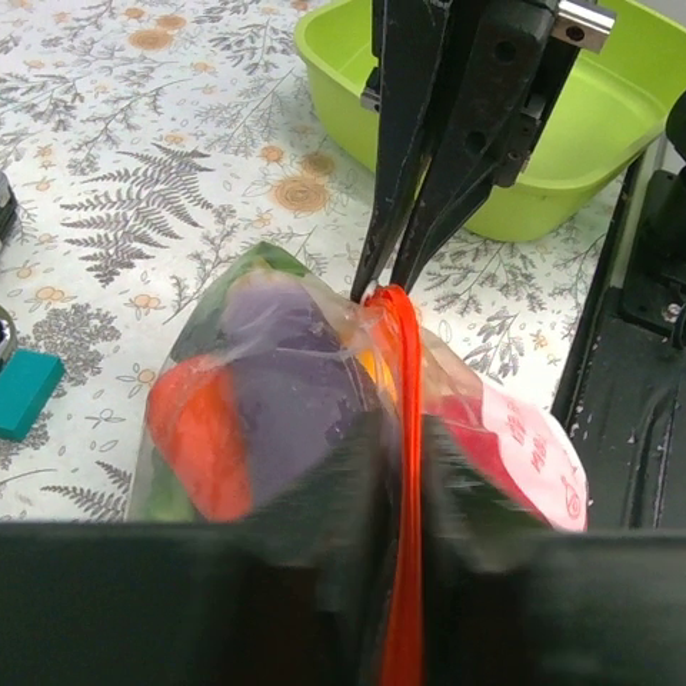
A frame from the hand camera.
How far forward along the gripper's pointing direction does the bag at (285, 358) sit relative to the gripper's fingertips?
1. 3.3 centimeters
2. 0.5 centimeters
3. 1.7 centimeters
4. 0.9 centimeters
1.
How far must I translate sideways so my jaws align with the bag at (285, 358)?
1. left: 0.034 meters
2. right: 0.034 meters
1.
